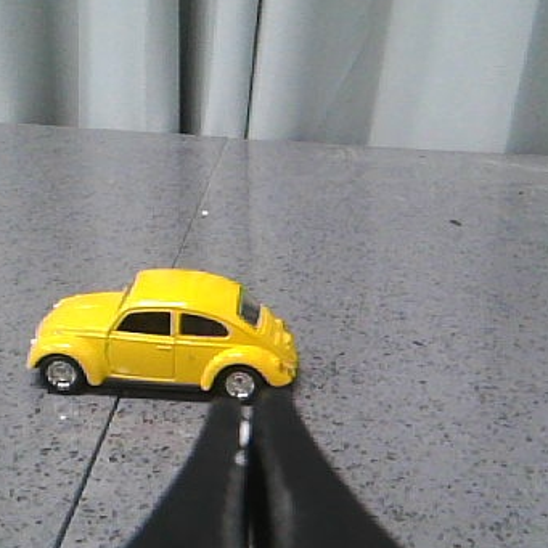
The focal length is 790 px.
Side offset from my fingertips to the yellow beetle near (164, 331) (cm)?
Left: 3.4 centimeters.
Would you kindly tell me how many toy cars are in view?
There is one toy car in view.
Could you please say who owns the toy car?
Sorry, the photo can't tell me that.
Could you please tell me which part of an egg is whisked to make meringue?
The egg white
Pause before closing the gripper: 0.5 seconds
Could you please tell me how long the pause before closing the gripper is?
The pause before closing the gripper is 0.5 seconds.
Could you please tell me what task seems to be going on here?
Approaching a toy car, perhaps to grasp it
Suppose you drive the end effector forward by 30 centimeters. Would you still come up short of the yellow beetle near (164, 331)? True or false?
False.
